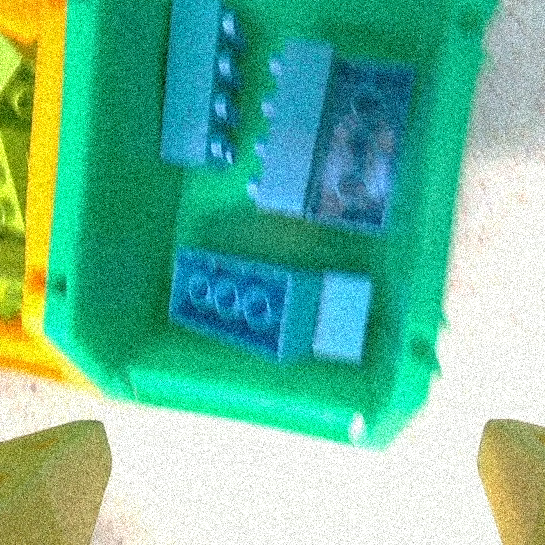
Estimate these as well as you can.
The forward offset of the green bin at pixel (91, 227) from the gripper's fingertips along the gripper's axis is 66 mm.
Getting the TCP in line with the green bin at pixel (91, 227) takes 64 mm left and 24 mm up.
